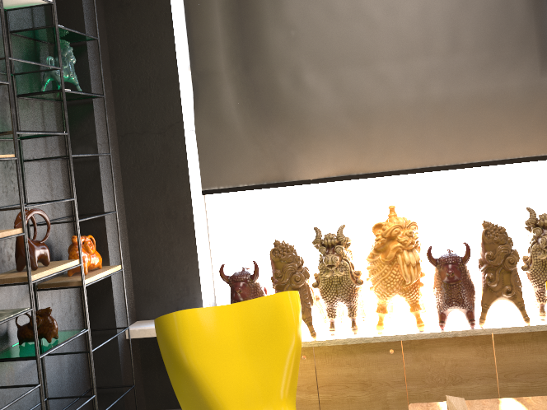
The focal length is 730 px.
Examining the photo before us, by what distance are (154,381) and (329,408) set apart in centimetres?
132

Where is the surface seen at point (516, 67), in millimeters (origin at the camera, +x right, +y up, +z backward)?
(1400, 793, -4090)

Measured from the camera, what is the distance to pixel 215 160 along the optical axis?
449 centimetres

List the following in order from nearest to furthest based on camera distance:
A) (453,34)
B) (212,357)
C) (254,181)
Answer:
(212,357) < (453,34) < (254,181)

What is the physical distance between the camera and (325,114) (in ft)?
14.1

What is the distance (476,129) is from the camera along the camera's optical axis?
13.7ft

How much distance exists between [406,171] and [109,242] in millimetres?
1796

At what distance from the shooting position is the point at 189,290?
459 cm

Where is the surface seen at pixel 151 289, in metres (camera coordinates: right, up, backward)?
(-0.75, -0.52, -4.64)

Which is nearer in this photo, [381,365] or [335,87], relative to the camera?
[381,365]

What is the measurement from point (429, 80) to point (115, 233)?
6.84ft

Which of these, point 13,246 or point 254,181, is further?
point 254,181

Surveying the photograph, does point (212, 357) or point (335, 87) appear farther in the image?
point (335, 87)

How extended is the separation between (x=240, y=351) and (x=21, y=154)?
1.59 m

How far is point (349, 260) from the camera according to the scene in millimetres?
3776

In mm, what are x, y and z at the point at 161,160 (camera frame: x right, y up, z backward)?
(-690, 276, -4553)

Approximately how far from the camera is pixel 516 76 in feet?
13.4

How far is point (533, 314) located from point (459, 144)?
105 centimetres

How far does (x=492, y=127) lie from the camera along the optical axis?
415cm

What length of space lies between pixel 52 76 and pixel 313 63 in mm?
1480

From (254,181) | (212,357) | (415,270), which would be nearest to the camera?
(212,357)

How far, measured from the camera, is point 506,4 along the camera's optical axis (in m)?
4.07

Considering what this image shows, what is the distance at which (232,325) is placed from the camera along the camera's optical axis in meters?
3.23
